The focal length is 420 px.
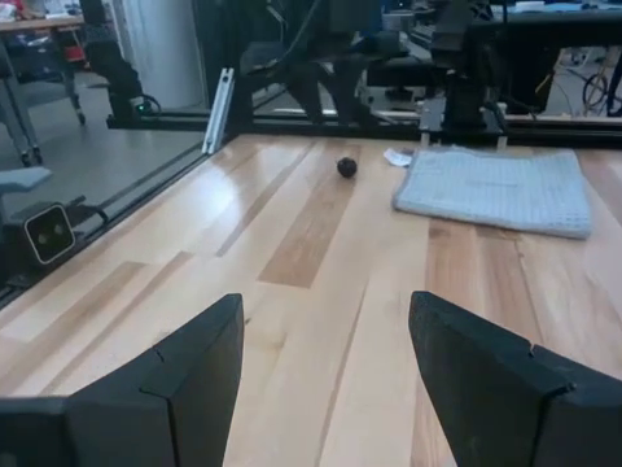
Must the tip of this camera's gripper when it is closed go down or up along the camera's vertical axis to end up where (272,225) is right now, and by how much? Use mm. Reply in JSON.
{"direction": "up", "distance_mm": 27}

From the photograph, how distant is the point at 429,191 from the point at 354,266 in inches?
6.41

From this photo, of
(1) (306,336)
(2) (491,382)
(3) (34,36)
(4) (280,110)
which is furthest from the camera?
(3) (34,36)

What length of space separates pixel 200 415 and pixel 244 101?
2.268 ft

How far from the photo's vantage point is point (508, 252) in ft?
1.248

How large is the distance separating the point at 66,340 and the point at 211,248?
5.78 inches

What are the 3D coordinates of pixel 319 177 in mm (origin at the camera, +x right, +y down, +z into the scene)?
(10, -73, 546)

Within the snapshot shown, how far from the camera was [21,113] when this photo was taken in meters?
2.896

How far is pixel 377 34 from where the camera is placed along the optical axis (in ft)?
1.585

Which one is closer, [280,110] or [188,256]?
[188,256]

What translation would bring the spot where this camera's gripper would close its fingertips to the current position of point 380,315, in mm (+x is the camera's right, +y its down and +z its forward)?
(46, 41, 200)

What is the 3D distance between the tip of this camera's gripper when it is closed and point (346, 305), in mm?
215

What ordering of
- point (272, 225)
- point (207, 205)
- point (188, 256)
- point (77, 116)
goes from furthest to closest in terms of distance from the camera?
point (77, 116)
point (207, 205)
point (272, 225)
point (188, 256)

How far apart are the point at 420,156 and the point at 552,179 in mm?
159

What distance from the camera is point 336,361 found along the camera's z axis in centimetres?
27.2

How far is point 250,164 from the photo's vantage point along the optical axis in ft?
1.950

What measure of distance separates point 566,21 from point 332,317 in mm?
941

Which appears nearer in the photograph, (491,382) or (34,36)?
(491,382)

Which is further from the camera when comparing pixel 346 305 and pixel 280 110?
pixel 280 110

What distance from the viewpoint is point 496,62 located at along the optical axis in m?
0.596

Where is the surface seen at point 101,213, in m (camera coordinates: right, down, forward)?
(-0.227, -0.022, 0.444)

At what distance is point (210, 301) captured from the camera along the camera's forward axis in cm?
32.8

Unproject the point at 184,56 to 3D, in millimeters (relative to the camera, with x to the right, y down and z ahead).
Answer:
(-1099, -1535, 3593)

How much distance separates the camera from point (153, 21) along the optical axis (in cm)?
340.8

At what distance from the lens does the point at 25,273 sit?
354mm

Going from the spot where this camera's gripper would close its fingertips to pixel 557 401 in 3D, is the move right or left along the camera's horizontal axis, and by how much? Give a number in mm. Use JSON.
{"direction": "right", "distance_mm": 29}

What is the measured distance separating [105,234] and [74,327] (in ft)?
0.486
